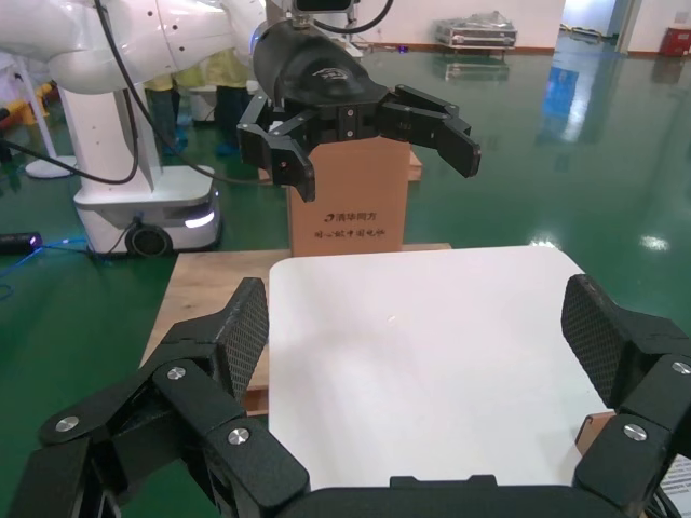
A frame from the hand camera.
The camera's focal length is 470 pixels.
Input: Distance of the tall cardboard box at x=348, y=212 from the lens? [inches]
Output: 66.9 inches
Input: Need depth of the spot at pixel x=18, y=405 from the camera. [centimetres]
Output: 176.5 centimetres
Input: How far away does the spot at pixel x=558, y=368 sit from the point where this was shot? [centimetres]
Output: 63.4 centimetres
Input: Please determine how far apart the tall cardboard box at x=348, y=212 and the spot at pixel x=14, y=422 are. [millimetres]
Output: 1347 millimetres
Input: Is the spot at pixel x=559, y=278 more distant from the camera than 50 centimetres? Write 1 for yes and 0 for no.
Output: 1
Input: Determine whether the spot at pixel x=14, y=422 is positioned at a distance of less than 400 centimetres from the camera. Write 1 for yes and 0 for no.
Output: 1
